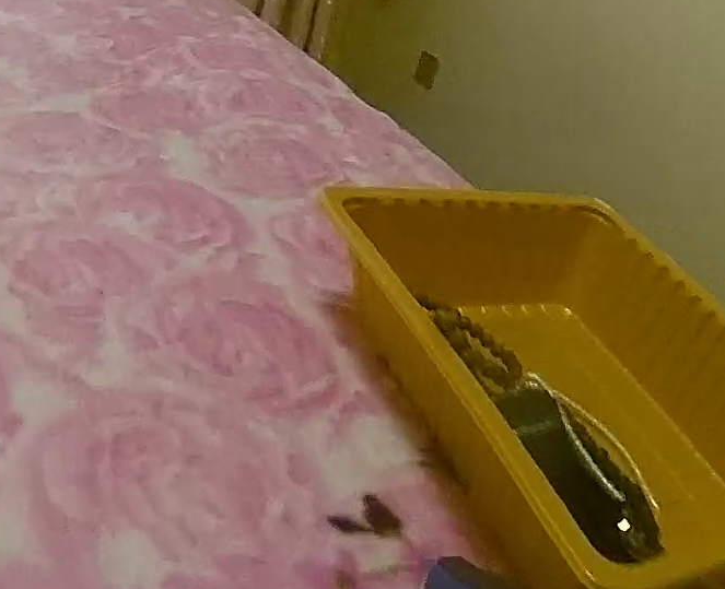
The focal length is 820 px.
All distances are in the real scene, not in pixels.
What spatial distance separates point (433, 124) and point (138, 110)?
4.970ft

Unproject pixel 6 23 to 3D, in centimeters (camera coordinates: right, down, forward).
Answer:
(-39.9, -32.7, 85.2)

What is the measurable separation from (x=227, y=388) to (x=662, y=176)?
133.9 cm

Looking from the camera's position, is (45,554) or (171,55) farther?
(171,55)

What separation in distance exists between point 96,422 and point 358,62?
6.850 ft

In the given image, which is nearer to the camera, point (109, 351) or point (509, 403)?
point (509, 403)

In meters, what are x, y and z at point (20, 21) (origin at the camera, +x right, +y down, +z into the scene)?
(-0.390, -0.336, 0.874)

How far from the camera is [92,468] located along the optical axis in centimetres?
29.5

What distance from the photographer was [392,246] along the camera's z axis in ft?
1.460

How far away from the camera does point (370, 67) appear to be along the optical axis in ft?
7.543

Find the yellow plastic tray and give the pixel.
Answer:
[717, 350]

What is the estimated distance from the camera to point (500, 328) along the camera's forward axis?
466mm

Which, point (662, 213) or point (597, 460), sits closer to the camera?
point (597, 460)

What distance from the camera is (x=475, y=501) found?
341mm

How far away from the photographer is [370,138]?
720mm

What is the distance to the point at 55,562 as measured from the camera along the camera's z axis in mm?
251

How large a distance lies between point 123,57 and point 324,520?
64.4 centimetres

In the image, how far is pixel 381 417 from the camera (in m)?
0.378
